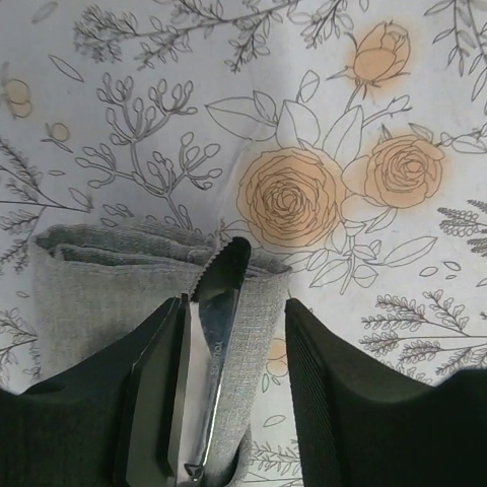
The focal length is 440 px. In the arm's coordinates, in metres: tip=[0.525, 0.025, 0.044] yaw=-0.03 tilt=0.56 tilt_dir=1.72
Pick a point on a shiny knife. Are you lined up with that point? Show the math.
Shiny knife: pixel (224, 295)
Going straight down, the gripper lands at: (235, 303)
Offset right in the image ~ -0.003 m
Offset up in the image ~ 0.004 m
Image right, in the arm's axes = (cos(yaw), sin(yaw)) = (cos(-0.03), sin(-0.03)) = (1.000, -0.030)
Image up, in the arm's axes = (-sin(yaw), cos(yaw)) = (0.030, 1.000)
Move = offset right * image right + offset up * image up = -0.003 * (1.000, -0.030) + 0.004 * (0.030, 1.000) = (-0.003, 0.004) m
Goal = tip + move = (0.525, 0.025) + (-0.003, 0.004) = (0.522, 0.029) m
Length of the move = sqrt((-0.003)**2 + 0.004**2) = 0.005 m
Lined up (within 0.02 m)? 0.005 < 0.02, so yes
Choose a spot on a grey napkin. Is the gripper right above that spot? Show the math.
Grey napkin: pixel (93, 304)
Going straight down, the gripper lands at: (235, 303)
Offset right in the image ~ -0.057 m
Offset up in the image ~ -0.010 m
Image right, in the arm's axes = (cos(yaw), sin(yaw)) = (cos(-0.03), sin(-0.03)) = (1.000, -0.030)
Image up, in the arm's axes = (-sin(yaw), cos(yaw)) = (0.030, 1.000)
Move = offset right * image right + offset up * image up = -0.057 * (1.000, -0.030) + (-0.010) * (0.030, 1.000) = (-0.057, -0.008) m
Goal = tip + move = (0.525, 0.025) + (-0.057, -0.008) = (0.468, 0.017) m
Length of the move = sqrt((-0.057)**2 + (-0.008)**2) = 0.058 m
Lined up (within 0.02 m)? 0.058 >= 0.02, so no
